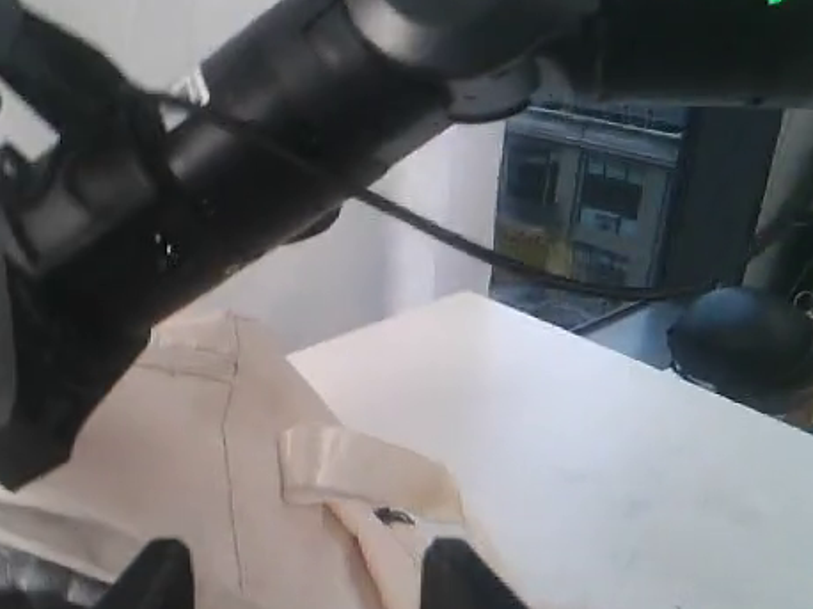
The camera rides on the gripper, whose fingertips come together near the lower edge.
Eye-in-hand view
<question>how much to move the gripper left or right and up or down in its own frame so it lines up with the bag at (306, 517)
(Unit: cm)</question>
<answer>right: 0.4 cm; down: 14.5 cm</answer>
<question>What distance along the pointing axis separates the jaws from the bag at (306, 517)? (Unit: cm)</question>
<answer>26.9 cm</answer>
